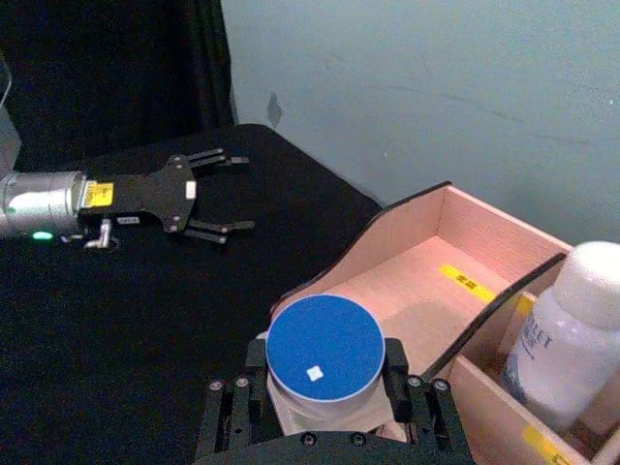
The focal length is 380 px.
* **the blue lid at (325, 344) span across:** 45 mm
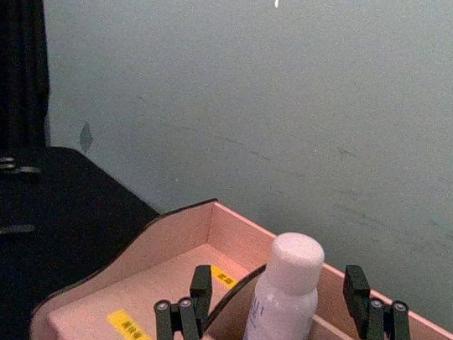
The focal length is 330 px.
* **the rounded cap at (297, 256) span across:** 33 mm
